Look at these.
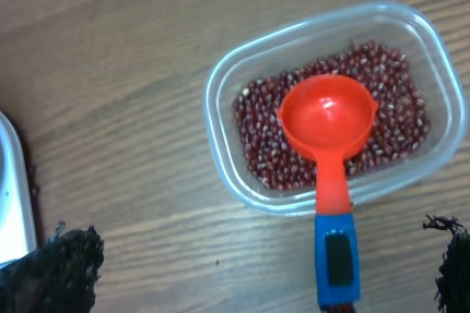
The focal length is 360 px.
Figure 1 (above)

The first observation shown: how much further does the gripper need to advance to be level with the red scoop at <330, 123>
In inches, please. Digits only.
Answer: 6.4
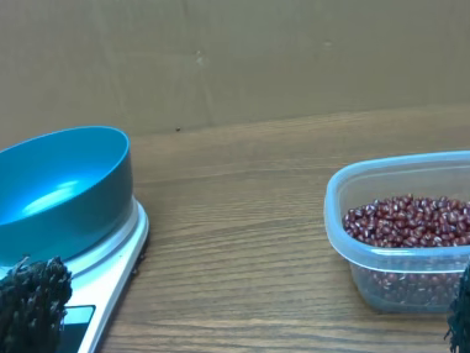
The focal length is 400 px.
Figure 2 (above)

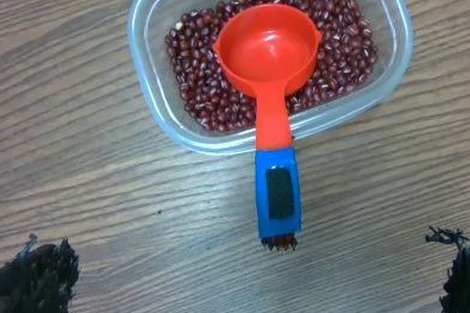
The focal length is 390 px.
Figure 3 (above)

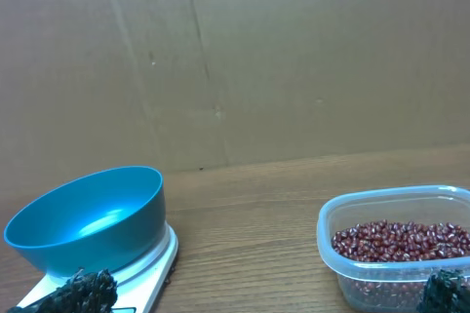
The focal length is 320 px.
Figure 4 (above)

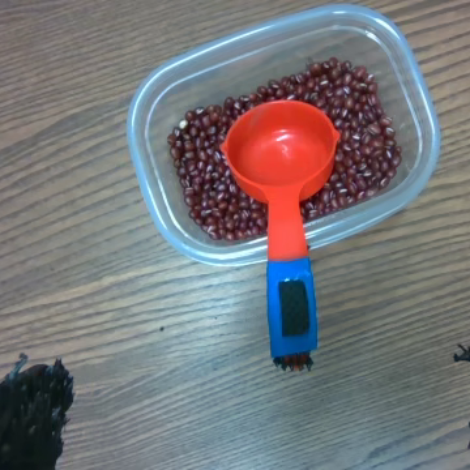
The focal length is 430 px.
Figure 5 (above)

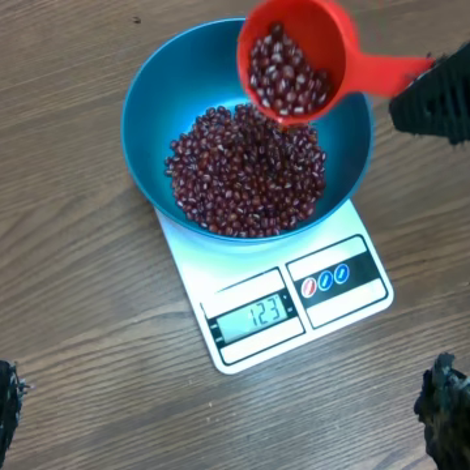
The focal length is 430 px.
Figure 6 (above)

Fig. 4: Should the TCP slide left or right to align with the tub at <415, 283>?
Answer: right
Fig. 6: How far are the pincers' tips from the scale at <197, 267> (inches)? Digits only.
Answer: 9.5
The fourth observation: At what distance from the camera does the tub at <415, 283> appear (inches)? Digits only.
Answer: 9.4
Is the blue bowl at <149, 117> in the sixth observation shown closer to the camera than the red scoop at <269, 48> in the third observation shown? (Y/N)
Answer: N
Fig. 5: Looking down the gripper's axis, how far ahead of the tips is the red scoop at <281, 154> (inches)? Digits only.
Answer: 7.4
